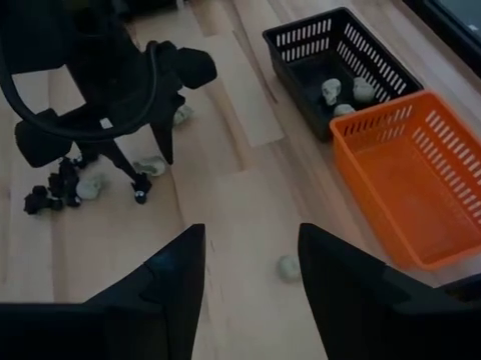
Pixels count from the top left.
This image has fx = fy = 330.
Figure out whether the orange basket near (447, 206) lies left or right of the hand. Pretty sure it's right.
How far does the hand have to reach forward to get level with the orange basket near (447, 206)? Around 192 mm to go.
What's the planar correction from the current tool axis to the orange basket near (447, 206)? Go 213 mm to the right and 77 mm down.
